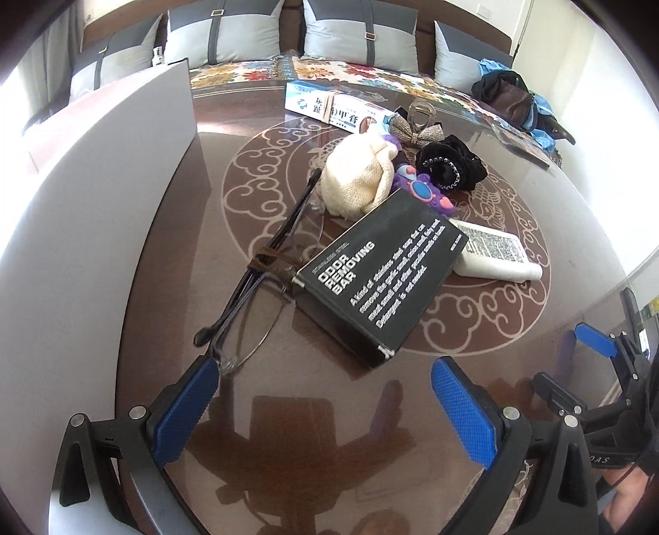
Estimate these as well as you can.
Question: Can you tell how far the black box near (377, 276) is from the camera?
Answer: The depth of the black box near (377, 276) is 12.1 centimeters.

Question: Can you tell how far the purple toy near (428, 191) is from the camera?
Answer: The depth of the purple toy near (428, 191) is 18.5 centimeters.

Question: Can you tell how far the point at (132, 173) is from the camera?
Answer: The depth of the point at (132, 173) is 12.2 centimeters.

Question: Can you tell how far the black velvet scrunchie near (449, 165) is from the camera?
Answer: The depth of the black velvet scrunchie near (449, 165) is 18.3 centimeters.

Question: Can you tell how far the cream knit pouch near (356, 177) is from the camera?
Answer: The depth of the cream knit pouch near (356, 177) is 14.5 centimeters.

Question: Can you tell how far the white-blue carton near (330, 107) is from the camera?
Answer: The depth of the white-blue carton near (330, 107) is 24.2 centimeters.

